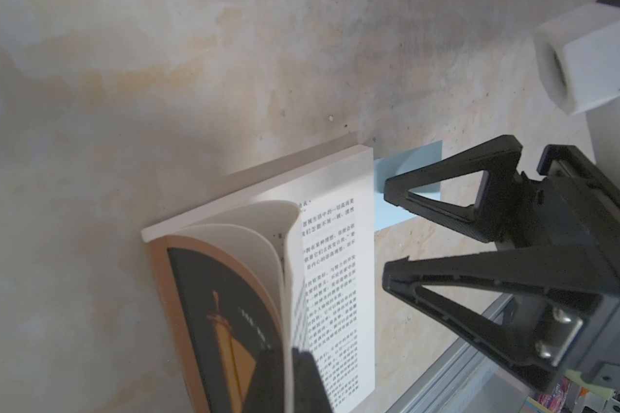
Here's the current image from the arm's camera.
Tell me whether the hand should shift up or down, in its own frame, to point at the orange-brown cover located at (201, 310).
down
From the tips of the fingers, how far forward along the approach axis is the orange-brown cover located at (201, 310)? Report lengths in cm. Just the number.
4.0
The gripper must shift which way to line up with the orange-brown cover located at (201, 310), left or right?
left
